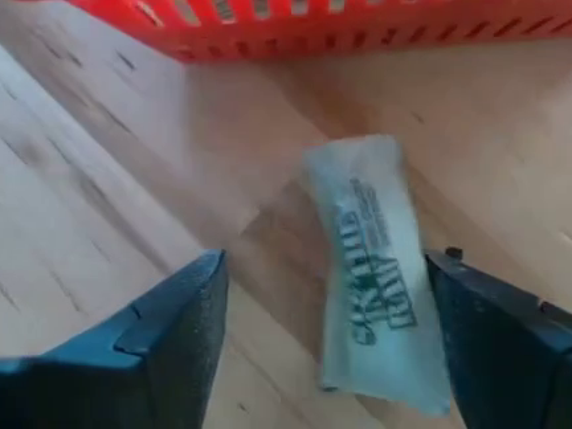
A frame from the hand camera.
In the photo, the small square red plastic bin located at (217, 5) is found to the left of the gripper.
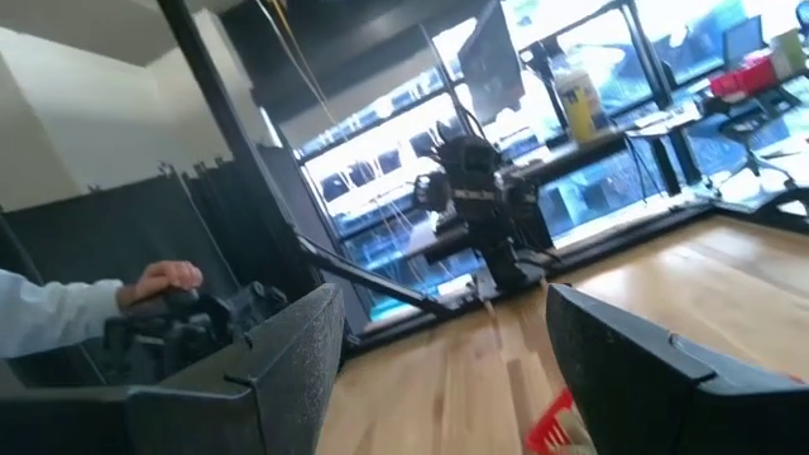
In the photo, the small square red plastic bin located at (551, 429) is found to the right of the gripper.
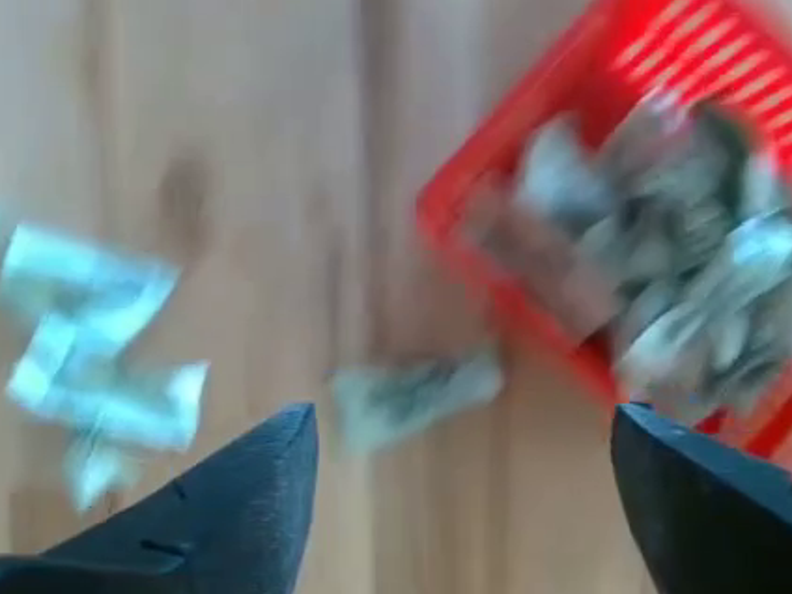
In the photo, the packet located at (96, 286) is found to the left of the gripper.
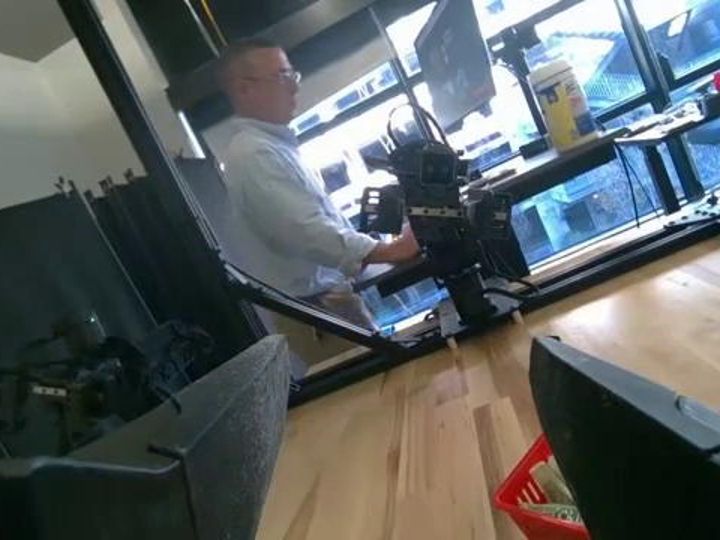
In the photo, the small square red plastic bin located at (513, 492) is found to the right of the gripper.
